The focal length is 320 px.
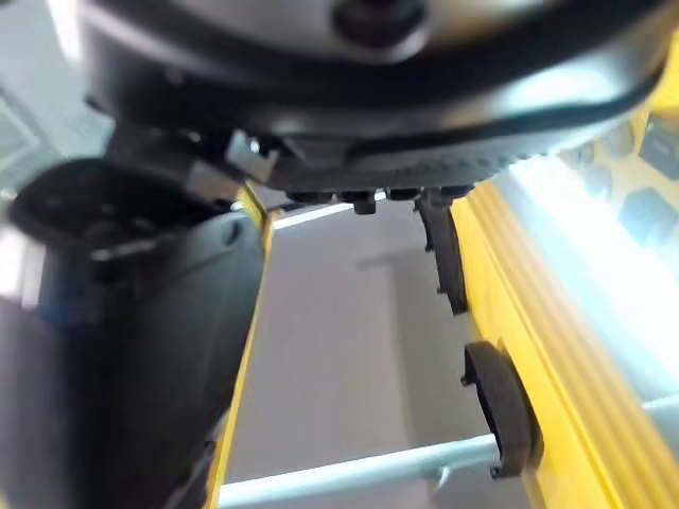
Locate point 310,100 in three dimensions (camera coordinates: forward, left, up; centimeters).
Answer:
(4.8, 0.5, 2.4)

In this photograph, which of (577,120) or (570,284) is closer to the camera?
(577,120)

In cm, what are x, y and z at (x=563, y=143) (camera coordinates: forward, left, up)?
(6.0, -4.1, 2.2)

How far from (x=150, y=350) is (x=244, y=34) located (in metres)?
0.049

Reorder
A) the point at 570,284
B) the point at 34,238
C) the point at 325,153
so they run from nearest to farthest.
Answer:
the point at 34,238, the point at 325,153, the point at 570,284

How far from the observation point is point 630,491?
179mm

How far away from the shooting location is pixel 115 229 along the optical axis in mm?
46

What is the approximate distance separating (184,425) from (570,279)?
0.294 meters

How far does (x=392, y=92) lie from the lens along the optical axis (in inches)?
1.91

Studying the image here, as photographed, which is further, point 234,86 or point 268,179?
point 268,179

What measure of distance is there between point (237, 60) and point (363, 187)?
0.137ft

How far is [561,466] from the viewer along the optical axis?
0.273 metres

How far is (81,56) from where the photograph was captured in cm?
4.4

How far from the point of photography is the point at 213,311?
0.065 metres

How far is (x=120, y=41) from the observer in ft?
0.137

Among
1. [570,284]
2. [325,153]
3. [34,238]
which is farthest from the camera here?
[570,284]

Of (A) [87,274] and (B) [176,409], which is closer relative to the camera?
(A) [87,274]

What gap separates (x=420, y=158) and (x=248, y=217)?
0.126ft

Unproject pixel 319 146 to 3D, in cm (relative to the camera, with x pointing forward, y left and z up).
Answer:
(5.9, 0.5, 2.1)

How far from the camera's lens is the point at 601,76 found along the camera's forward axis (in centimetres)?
4.9

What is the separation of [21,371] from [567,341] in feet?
0.935

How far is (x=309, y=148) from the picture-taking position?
0.060 m
